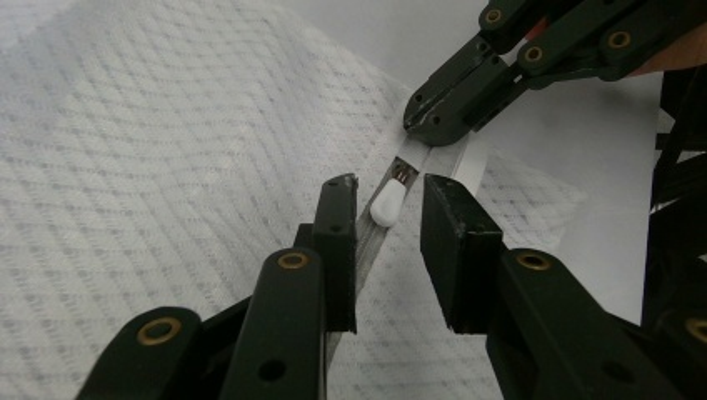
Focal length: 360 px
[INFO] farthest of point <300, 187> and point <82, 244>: point <300, 187>
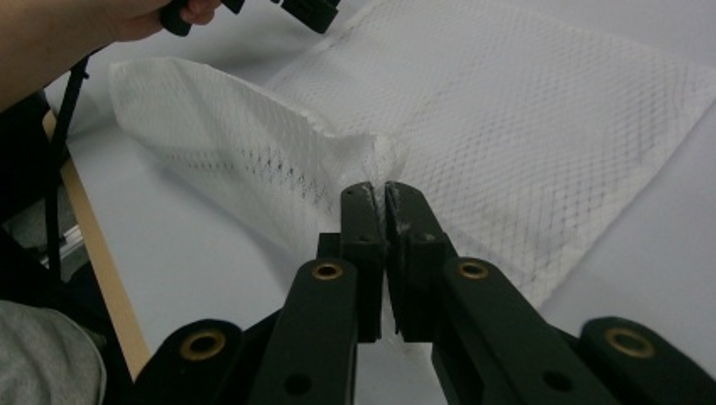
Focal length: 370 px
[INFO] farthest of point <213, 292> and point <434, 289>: point <213, 292>
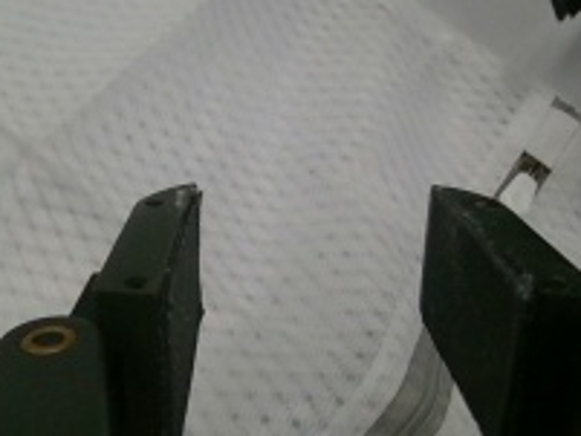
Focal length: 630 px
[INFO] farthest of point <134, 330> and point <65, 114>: point <65, 114>
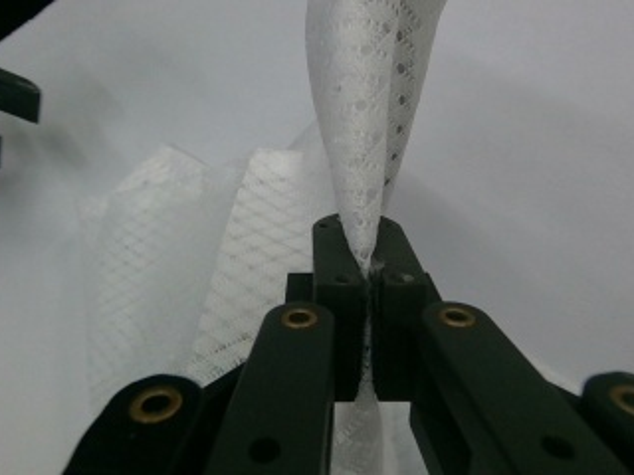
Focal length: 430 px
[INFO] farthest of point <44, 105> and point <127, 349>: point <44, 105>
